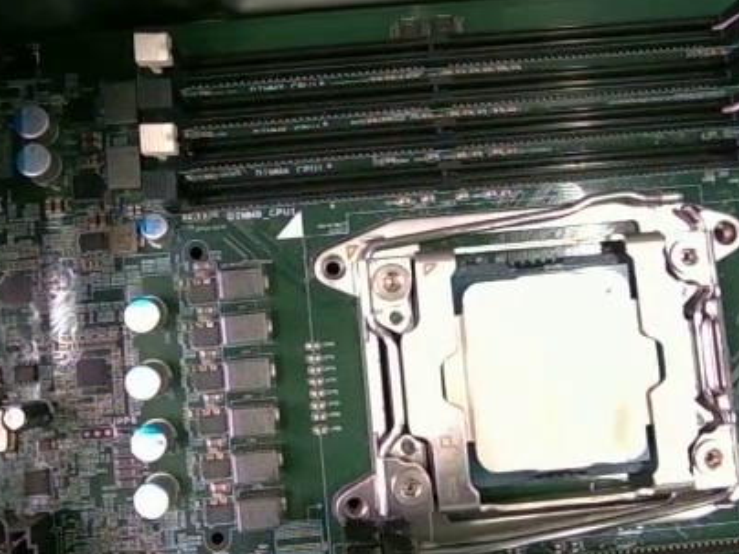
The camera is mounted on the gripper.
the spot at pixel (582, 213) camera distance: 17 cm
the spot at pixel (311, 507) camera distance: 17 cm
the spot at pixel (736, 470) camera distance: 17 cm
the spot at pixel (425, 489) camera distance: 16 cm
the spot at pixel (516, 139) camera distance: 18 cm
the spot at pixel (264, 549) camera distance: 17 cm
